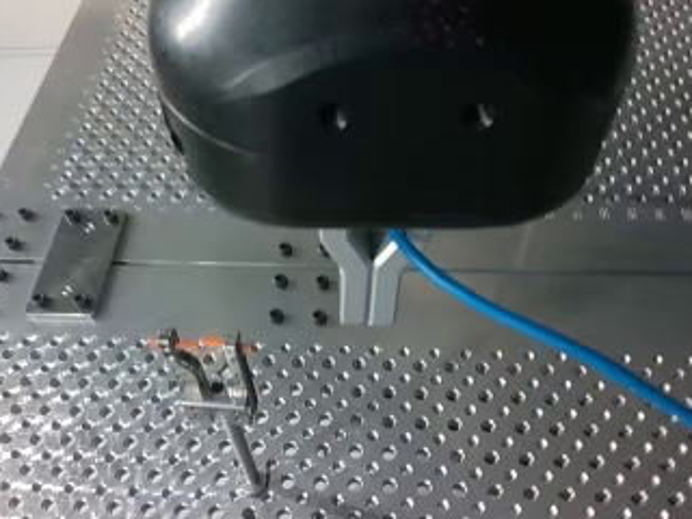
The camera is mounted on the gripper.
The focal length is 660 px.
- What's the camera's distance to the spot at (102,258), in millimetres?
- 486 millimetres.
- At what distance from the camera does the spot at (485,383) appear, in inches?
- That's 16.5 inches.
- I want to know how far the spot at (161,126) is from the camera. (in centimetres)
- The depth is 58.1 centimetres.
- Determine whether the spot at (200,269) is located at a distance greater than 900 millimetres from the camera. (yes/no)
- no
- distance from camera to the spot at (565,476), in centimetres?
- Approximately 38.3 centimetres.
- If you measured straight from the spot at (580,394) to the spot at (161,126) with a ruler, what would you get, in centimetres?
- Best guess: 40.5 centimetres.
